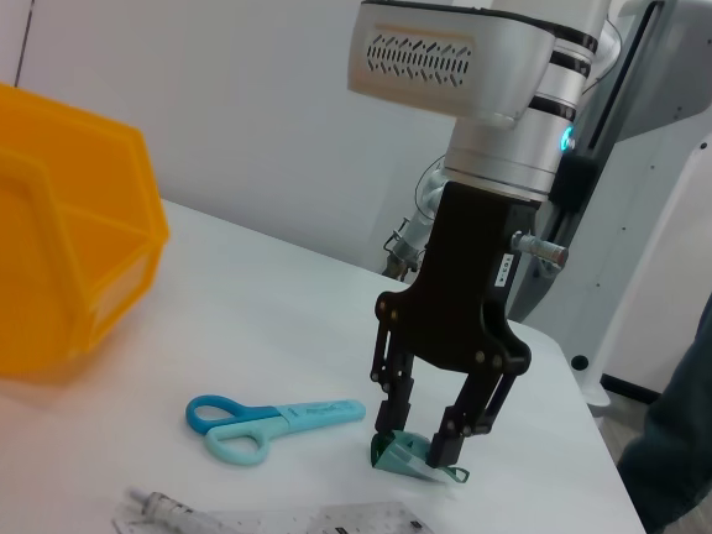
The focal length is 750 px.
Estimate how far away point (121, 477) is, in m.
0.343
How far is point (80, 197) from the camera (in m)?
0.472
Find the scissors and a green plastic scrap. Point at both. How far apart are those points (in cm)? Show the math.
Scissors: at (267, 423), depth ≈ 41.1 cm
Green plastic scrap: at (398, 451), depth ≈ 41.6 cm
Gap in the image plane ≈ 7.4 cm
Depth gap = 41.6 − 41.1 = 0.5 cm
Distance = √(gap in the image plane² + depth gap²) = √(7.4² + 0.5²) = 7.4 cm
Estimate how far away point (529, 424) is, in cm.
53.5
